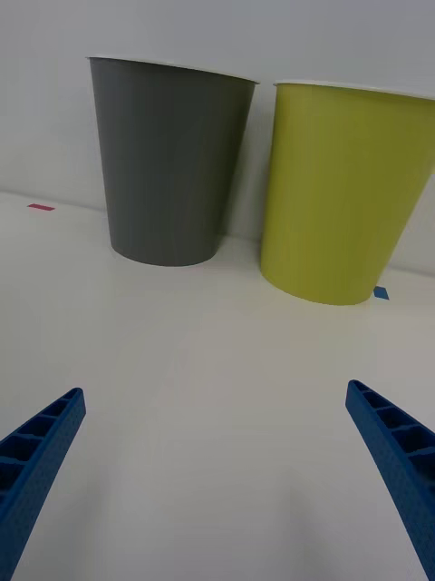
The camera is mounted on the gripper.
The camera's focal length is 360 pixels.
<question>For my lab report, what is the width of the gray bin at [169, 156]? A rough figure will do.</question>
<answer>0.17 m or so.</answer>
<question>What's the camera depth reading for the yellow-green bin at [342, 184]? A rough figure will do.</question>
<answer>0.36 m, roughly.</answer>
